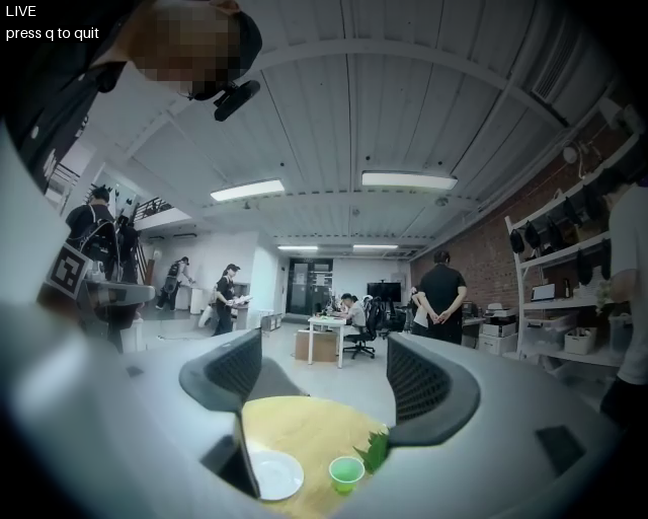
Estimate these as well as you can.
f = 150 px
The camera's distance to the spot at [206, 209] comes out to 2.99 m.
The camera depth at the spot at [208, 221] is 3.37 m.
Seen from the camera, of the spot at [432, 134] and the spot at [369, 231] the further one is the spot at [369, 231].
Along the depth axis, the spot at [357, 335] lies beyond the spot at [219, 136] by 1.26 m.
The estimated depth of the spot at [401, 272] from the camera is 5.06 m.
